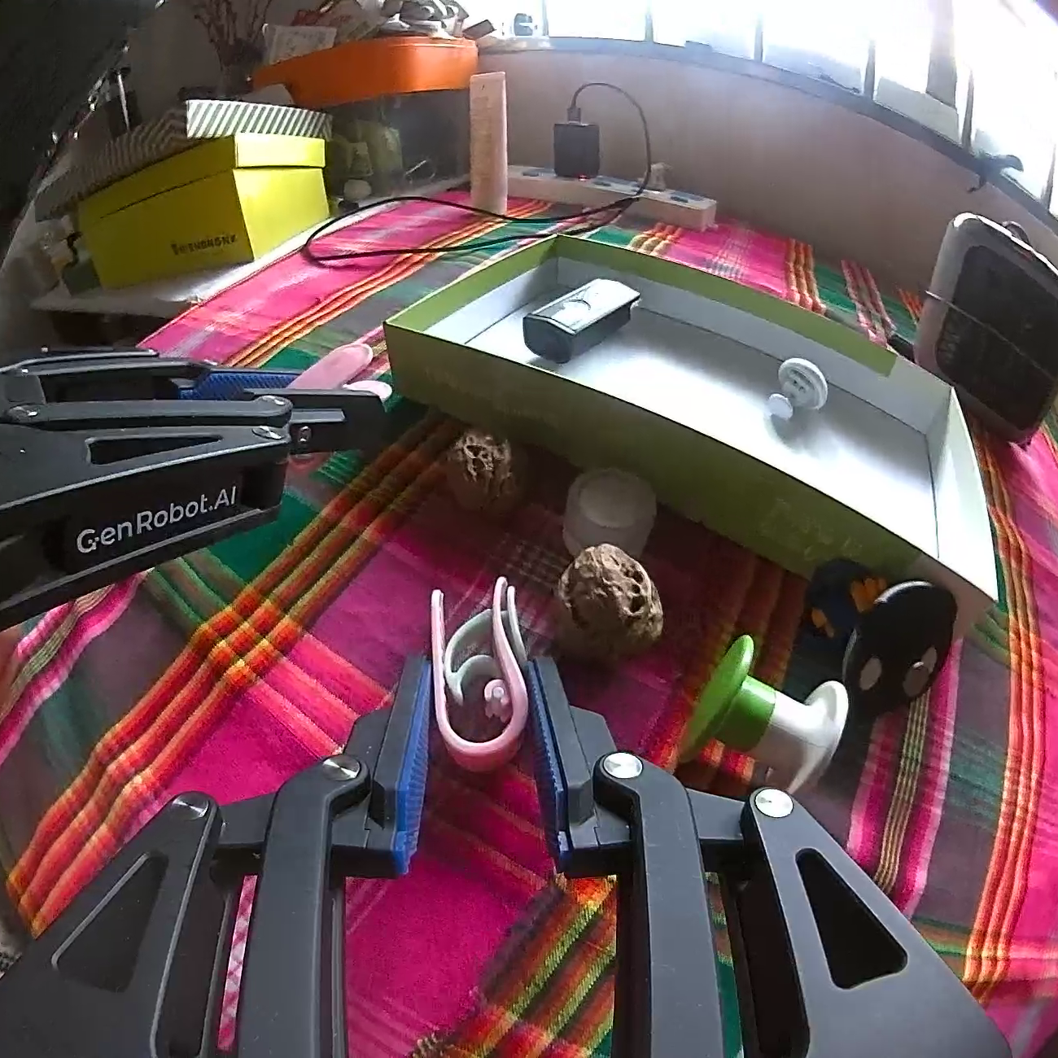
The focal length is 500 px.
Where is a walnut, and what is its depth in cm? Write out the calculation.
Pixel: (606, 596)
Edge pixels: (608, 544), (608, 659)
Apparent size = 659 - 544 = 115 px
Real size ≈ 2.8 cm
Distance from the camera = focal length · real size / apparent size = 500 · 2.8 / 115 = 12.2 cm
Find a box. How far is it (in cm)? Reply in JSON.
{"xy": [226, 200], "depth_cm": 32.0}
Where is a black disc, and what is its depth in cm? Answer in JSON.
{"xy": [895, 652], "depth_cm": 10.1}
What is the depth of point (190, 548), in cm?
7.8
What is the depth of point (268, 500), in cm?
9.3
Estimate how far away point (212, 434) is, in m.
0.082
